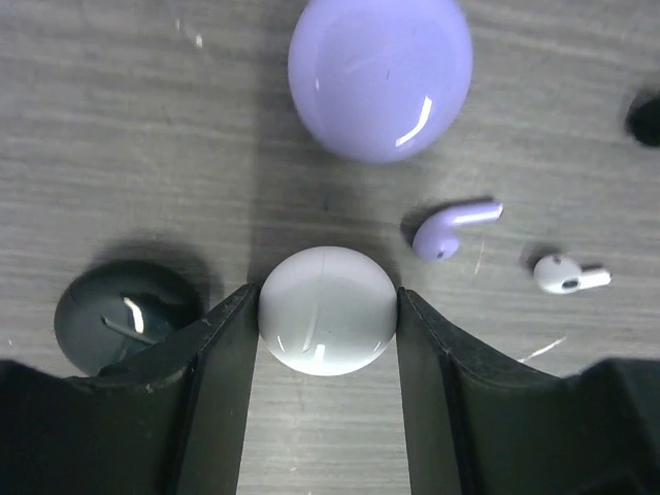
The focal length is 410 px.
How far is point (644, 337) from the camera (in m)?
0.173
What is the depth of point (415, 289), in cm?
15.3
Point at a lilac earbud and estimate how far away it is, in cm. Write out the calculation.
Location: (436, 242)
Edges: (417, 255), (483, 202)
Apparent span = sqrt((483 - 417)^2 + (255 - 202)^2) = 85 px
Real span ≈ 2.9 cm
Depth = focal length * real span / apparent span = 410 * 2.9 / 85 = 14.0 cm
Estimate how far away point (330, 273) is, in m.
0.131
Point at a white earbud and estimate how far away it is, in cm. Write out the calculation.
Location: (558, 273)
Edges: (566, 293), (576, 262)
Apparent span = sqrt((576 - 566)^2 + (293 - 262)^2) = 33 px
Real span ≈ 1.1 cm
Depth = focal length * real span / apparent span = 410 * 1.1 / 33 = 13.7 cm
